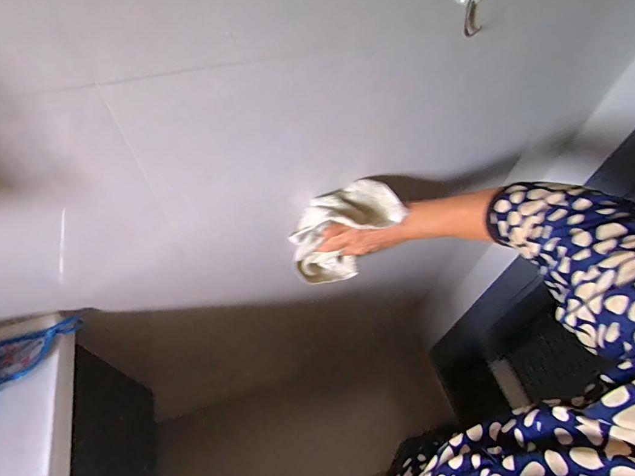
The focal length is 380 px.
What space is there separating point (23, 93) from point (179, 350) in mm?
969

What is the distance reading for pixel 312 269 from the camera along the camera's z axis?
60.7 cm

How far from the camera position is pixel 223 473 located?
1.059m

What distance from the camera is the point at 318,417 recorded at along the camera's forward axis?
1220 millimetres

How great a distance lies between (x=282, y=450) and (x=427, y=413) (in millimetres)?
467

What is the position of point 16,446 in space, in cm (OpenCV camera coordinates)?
(-39.3, 27.2, 49.0)

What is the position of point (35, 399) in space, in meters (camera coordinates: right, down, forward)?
(-0.384, 0.221, 0.512)

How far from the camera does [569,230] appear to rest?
31.8 centimetres

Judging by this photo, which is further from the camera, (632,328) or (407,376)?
(407,376)

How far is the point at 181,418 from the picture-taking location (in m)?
1.047

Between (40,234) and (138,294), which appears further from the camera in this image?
(138,294)

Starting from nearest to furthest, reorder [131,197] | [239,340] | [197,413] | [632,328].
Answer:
1. [632,328]
2. [131,197]
3. [197,413]
4. [239,340]

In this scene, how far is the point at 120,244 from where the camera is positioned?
19.20 inches

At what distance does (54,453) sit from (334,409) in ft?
2.936

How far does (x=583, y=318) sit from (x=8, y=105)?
46.2 centimetres

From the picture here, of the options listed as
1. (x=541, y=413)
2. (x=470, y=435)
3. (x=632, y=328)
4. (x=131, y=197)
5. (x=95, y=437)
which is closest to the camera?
(x=632, y=328)

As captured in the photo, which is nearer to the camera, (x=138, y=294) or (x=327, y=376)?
(x=138, y=294)

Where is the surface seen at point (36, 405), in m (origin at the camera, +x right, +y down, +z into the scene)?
(-0.381, 0.228, 0.510)

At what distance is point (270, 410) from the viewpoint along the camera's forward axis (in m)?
1.184

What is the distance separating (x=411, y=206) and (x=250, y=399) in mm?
929

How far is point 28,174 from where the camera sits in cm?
34.2

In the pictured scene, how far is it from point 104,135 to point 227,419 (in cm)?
100.7

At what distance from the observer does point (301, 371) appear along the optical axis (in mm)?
1232
